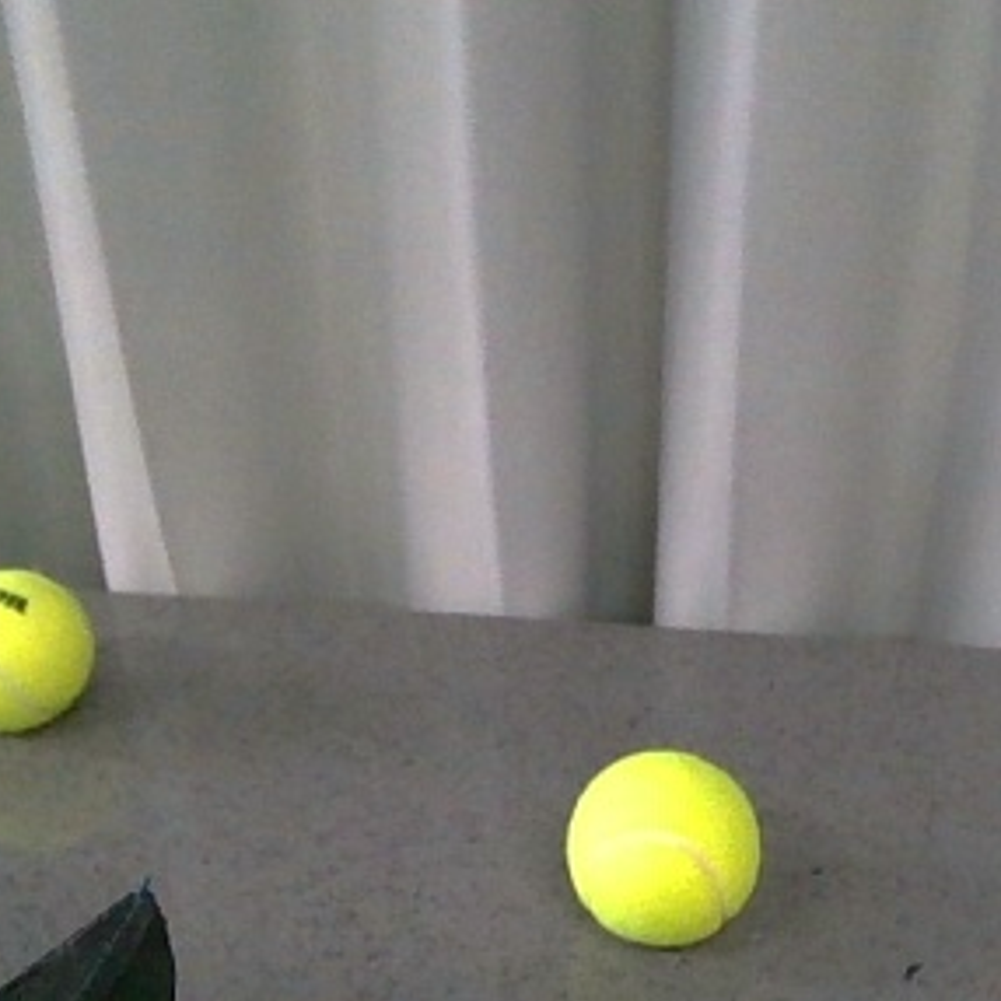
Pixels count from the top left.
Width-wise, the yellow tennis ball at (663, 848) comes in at 0.065m.
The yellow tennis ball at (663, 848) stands 0.062m high.
